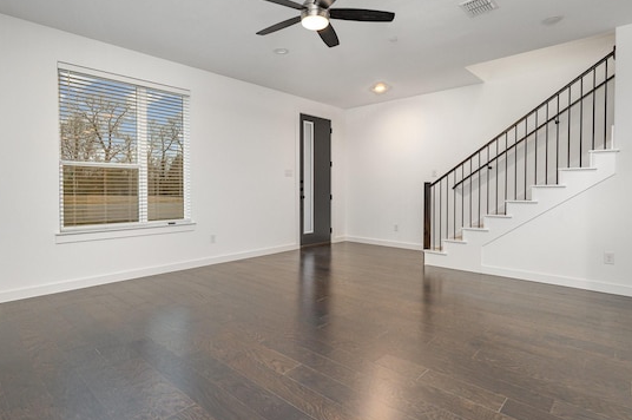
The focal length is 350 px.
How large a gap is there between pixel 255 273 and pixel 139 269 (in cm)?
151

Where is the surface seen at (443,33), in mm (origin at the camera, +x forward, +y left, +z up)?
(3964, -1465, 2028)

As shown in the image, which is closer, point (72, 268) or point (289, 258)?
point (72, 268)

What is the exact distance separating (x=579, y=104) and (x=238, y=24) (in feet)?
15.4

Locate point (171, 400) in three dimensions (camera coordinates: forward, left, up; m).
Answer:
(1.95, 0.81, -1.06)

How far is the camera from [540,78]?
5329mm

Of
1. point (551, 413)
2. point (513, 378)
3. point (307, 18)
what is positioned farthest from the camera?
point (307, 18)

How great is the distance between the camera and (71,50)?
3.83 meters

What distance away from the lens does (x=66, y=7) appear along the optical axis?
3258 millimetres

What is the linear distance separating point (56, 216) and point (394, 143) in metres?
5.72

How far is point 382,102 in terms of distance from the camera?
7.10 metres

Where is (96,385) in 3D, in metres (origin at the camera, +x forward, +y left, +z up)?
(2.09, 1.33, -1.05)

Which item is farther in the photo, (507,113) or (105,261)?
(507,113)

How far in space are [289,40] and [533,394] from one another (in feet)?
13.0

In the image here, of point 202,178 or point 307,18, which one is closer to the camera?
point 307,18

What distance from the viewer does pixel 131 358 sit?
242 centimetres

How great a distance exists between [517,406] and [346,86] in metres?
5.19

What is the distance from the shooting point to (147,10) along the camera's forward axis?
10.9 feet

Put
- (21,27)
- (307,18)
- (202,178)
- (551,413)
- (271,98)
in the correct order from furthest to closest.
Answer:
(271,98)
(202,178)
(21,27)
(307,18)
(551,413)

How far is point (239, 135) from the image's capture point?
5685 millimetres

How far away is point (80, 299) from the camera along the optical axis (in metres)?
3.64

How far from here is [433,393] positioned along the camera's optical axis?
6.78 ft

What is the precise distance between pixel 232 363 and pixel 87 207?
3052 millimetres
